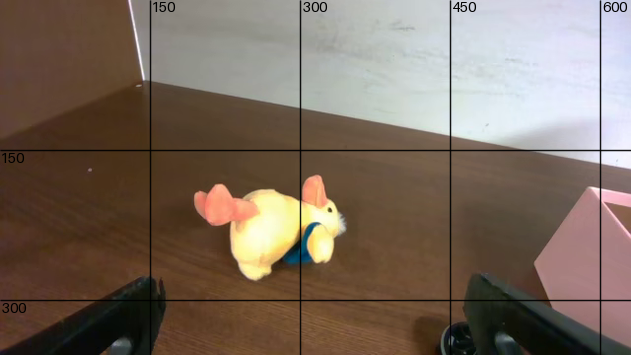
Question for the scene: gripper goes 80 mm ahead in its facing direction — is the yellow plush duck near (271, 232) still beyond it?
Yes
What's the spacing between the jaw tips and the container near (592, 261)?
277 mm
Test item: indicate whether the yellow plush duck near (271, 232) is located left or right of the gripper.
Left
